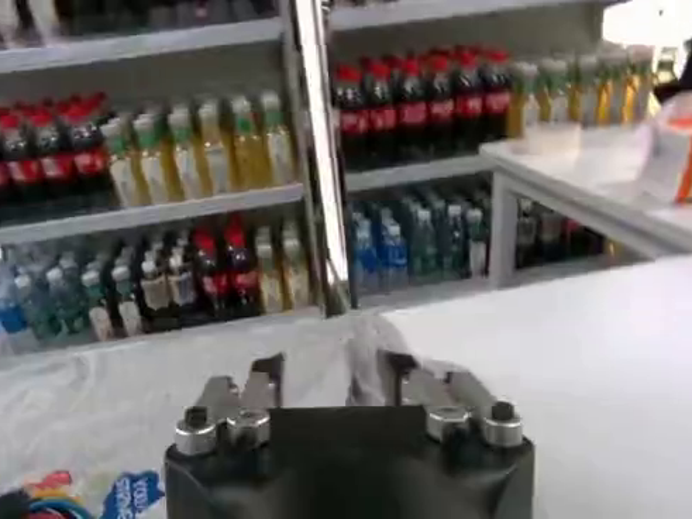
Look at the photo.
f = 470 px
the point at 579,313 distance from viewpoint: 0.390 m
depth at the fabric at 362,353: 0.359 m
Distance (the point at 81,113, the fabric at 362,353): 0.980 m
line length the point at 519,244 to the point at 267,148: 0.703 m
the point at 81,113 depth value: 1.017 m
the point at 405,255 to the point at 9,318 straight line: 0.994 m
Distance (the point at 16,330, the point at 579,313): 1.251 m
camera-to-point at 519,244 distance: 1.262 m
